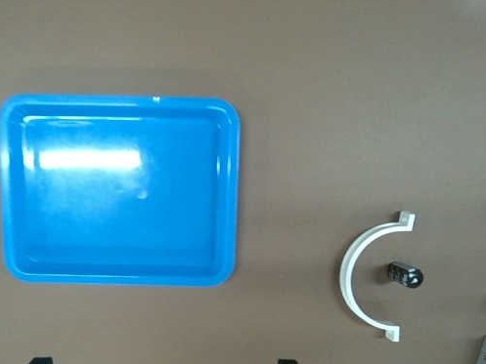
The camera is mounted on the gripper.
If the camera rolled a half turn around its lens axis, which side of the image would the white curved bracket be on, left or right?
Left.
If the picture stays fixed, which way must the frame move to put the white curved bracket in the centre, right or left?
Right.
